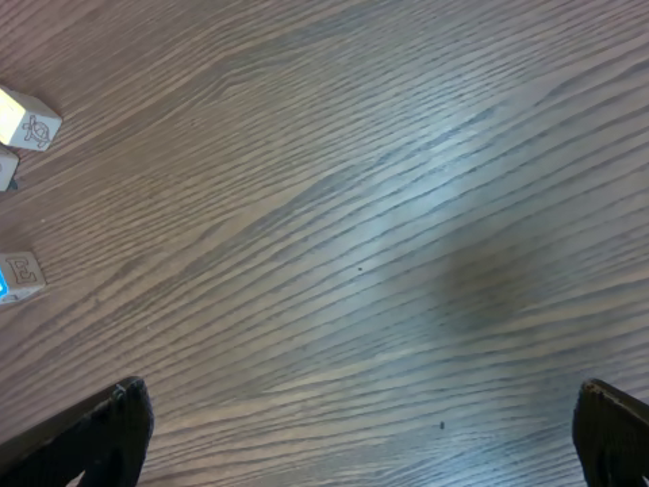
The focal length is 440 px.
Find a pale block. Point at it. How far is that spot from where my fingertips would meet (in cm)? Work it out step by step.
Where the fingertips would meet: at (358, 403), depth ≈ 9.5 cm
Pale block: at (19, 121), depth ≈ 29.8 cm
Forward = object depth - fingertip depth = 29.8 - 9.5 = 20.3 cm
Right of the fingertips ≈ -23.4 cm
Down from the fingertips ≈ -11.8 cm
Straight-line distance = √(forward² + right² + down²) = √(20.3² + (-23.4)² + (-11.8)²) = 33.1 cm
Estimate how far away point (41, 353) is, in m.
0.34
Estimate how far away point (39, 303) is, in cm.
33.8
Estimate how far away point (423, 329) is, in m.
0.28
